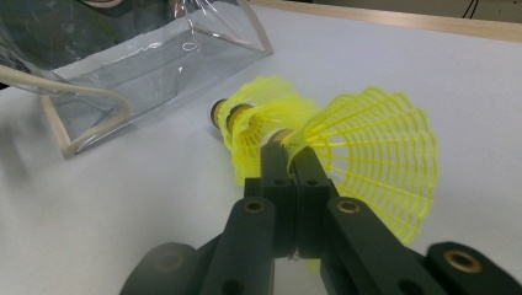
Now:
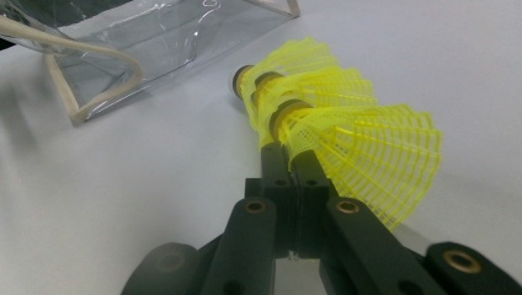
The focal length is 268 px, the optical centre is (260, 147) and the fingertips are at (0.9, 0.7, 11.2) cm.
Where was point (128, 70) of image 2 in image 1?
[117, 106]
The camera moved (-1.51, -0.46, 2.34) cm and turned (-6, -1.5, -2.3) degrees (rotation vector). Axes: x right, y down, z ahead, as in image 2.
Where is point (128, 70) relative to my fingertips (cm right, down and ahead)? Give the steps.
Same point in image 1: (117, 106)
Lens distortion: small
Without the rotation = (117, 106) rotated by (6, 1.5, 2.3) degrees = (125, 72)
Shift in x = 125 − 128 = -3 px, too small to triangulate
Depth by eye ≈ 25.1 cm
Right of the camera = (x − centre x) × depth / focal length = (128 − 260) × 25.1 / 268 = -12.4 cm
Down from the camera = (y − centre y) × depth / focal length = (70 − 147) × 25.1 / 268 = -7.2 cm
From the fingertips = (right, down, depth) − fingertips = (-12.4, -7.2, 25.1) − (0.9, 0.7, 11.2) = (-13.3, -7.9, 13.9) cm
Would closing now pinch that exact spot? no
